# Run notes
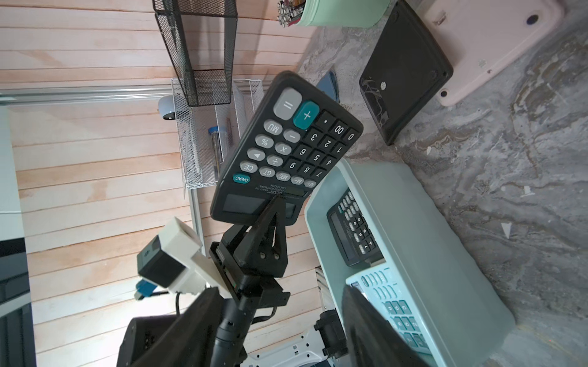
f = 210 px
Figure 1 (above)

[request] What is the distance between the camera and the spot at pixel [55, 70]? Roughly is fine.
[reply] 594 mm
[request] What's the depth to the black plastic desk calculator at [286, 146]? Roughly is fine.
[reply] 187 mm
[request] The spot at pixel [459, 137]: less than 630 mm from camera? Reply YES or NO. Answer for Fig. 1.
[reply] YES
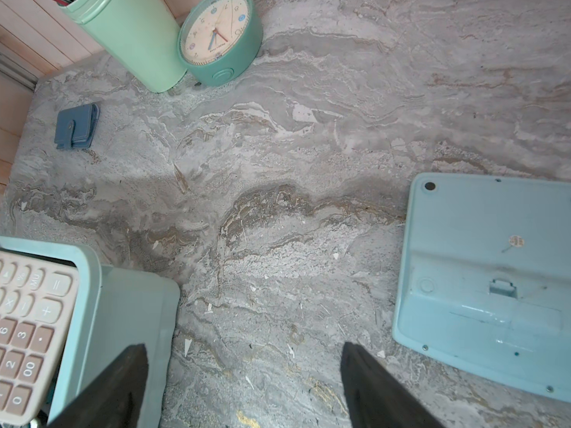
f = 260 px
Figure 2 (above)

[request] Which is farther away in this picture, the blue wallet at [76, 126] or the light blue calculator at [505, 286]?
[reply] The blue wallet
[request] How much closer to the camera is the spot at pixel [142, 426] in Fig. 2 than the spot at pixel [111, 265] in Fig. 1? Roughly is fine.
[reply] 420 mm
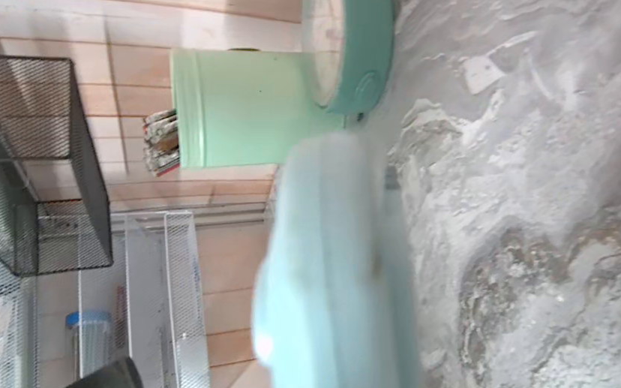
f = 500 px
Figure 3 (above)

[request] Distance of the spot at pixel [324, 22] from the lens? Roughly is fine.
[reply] 439 mm
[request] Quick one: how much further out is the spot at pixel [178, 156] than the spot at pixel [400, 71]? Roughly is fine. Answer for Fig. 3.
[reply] 100 mm
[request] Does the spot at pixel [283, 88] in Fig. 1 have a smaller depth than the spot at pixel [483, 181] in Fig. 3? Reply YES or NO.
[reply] YES
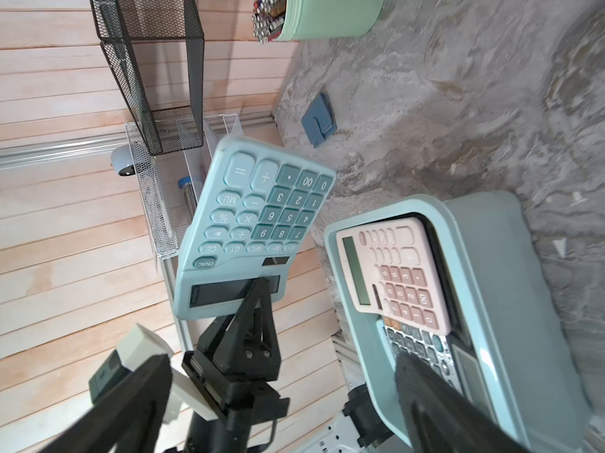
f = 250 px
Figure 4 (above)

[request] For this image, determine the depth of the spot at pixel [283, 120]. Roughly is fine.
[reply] 775 mm
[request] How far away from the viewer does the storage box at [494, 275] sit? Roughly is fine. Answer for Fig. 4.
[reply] 245 mm
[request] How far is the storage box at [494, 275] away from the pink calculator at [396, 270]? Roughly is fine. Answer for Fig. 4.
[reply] 90 mm
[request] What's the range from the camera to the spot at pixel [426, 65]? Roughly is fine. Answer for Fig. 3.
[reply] 344 mm
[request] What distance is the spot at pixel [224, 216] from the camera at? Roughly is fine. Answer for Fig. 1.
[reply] 215 mm
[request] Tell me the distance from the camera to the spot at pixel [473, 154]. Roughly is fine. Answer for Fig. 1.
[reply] 271 mm
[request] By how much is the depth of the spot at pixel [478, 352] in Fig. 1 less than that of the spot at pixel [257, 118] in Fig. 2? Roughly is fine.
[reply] 132 mm
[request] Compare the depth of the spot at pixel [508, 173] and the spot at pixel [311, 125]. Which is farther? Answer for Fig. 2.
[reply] The spot at pixel [311, 125]
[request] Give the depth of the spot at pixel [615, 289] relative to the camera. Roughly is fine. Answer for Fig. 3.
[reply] 198 mm
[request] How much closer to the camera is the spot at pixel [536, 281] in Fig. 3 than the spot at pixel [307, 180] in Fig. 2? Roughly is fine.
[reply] 57 mm
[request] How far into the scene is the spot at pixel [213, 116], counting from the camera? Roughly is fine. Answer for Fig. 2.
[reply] 367 mm
